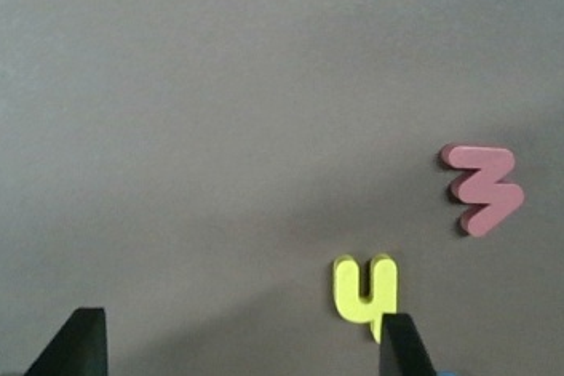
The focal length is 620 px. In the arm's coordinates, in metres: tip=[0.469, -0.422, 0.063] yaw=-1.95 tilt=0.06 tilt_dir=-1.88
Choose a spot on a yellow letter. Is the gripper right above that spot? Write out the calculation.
Yellow letter: at (363, 309)
Going straight down, the gripper lands at: (243, 268)
Offset right in the picture ~ 0.045 m
Offset up in the picture ~ -0.015 m
Picture right, in the arm's axes = (cos(yaw), sin(yaw)) = (cos(-1.95), sin(-1.95)) = (-0.370, -0.929)
Picture up, in the arm's axes = (-sin(yaw), cos(yaw)) = (0.929, -0.370)
Move = offset right * picture right + offset up * picture up = 0.045 * (-0.370, -0.929) + (-0.015) * (0.929, -0.370) = (-0.031, -0.036) m
Target = tip + move = (0.469, -0.422) + (-0.031, -0.036) = (0.438, -0.458) m
Length of the move = sqrt((-0.031)**2 + (-0.036)**2) = 0.048 m
Lined up (within 0.02 m)? 0.048 >= 0.02, so no
